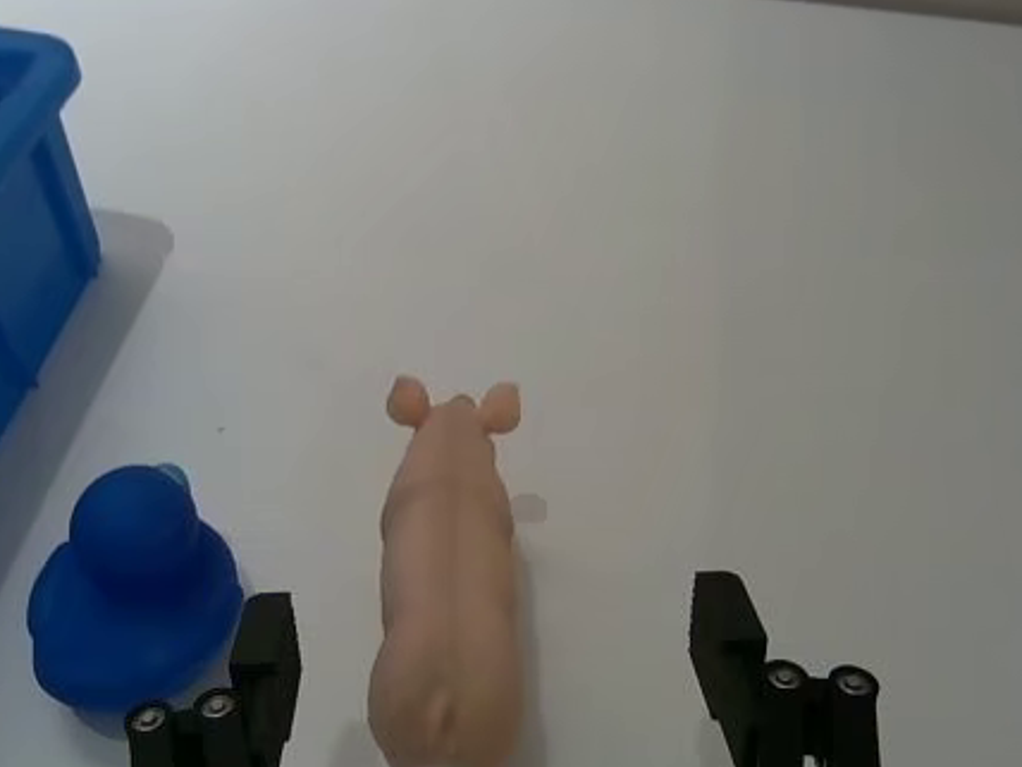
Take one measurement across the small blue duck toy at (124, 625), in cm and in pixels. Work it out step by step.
Actual span ~ 4.9 cm
Edges: (79, 710), (193, 497)
Span in pixels = sqrt((193 - 79)**2 + (710 - 497)**2) = 242 px
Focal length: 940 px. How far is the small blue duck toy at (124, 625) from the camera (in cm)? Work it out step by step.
Depth = focal length * actual span / span in pixels = 940 * 4.9 / 242 = 19.0 cm
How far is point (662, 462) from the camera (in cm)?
26.6
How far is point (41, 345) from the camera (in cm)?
27.3
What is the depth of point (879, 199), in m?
0.353
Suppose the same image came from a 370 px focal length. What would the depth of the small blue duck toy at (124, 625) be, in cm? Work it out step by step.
Depth = focal length * actual span / span in pixels = 370 * 4.9 / 242 = 7.5 cm
